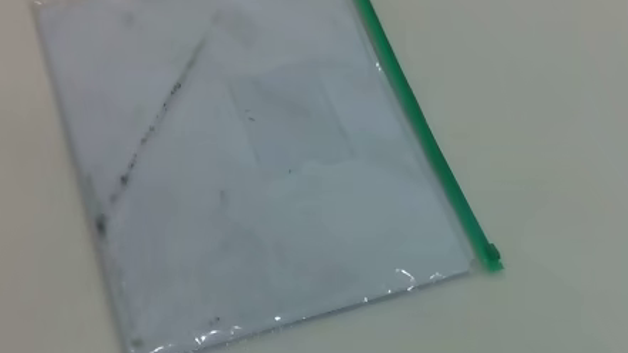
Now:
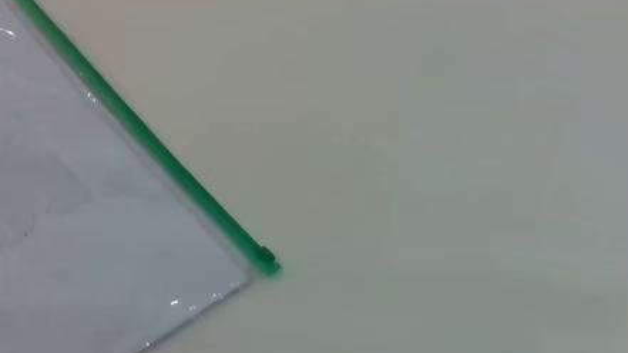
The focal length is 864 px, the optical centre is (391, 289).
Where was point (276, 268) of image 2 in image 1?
[499, 267]
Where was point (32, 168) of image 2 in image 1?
[310, 116]
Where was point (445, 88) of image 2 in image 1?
out of view
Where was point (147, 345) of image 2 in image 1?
[364, 301]
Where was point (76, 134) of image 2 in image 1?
[356, 96]
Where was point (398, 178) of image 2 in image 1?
out of view
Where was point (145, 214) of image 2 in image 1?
[396, 184]
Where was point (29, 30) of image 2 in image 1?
out of view
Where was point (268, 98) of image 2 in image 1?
[536, 110]
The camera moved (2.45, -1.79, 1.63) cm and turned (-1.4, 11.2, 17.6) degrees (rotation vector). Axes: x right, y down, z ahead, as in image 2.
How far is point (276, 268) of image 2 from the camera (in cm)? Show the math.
In image 1: (499, 267)
Lens distortion: small
Without the rotation = (499, 267) rotated by (1.4, -11.2, -17.6) degrees = (317, 240)
Shift in x = 317 − 276 = 41 px
Pixels from centre = 317 − 391 = -74 px
Depth = (focal length × move right − pixels from centre × move ahead) ÷ shift = (864 × 2.45 − (-74) × 1.63) ÷ 41 = (2116.8 − (-120.62)) ÷ 41 = 2237.42 ÷ 41 = 54.6 cm
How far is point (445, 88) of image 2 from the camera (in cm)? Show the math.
In image 1: out of view, so can't triangulate
Depth by eye ≈ 64.1 cm
